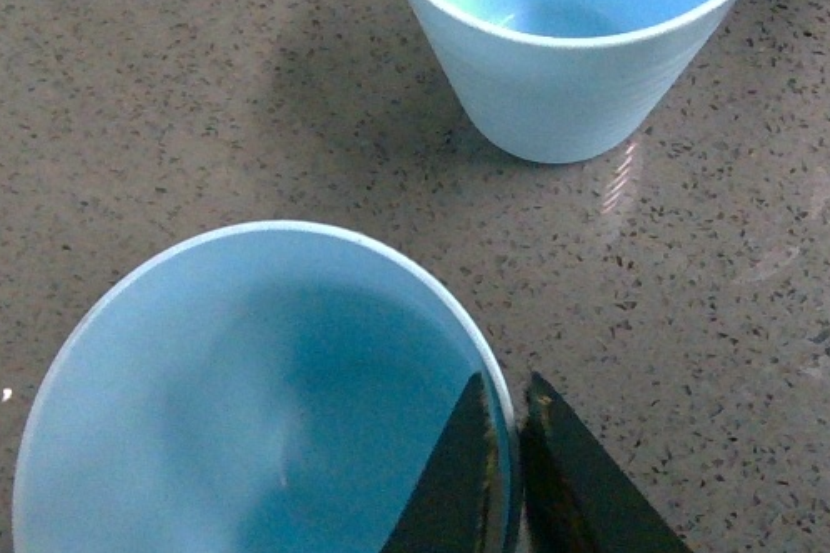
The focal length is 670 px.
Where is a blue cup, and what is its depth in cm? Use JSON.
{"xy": [237, 420], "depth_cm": 15.0}
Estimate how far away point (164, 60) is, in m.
0.216
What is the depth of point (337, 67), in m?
0.207
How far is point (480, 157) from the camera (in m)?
0.194
